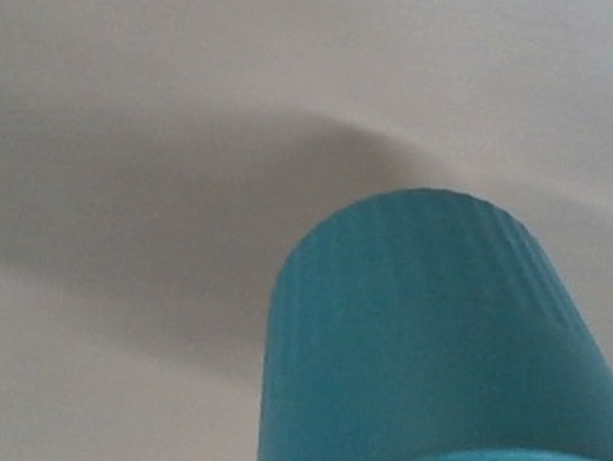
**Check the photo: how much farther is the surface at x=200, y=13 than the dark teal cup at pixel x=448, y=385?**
Looks like 4.7 inches.

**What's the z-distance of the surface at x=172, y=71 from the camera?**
The surface at x=172, y=71 sits about 10.1 inches away.

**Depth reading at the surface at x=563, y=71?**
The camera is 9.9 inches from the surface at x=563, y=71.

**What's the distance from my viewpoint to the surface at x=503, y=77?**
9.9 inches.

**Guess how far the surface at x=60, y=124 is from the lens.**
Maybe 10.4 inches.

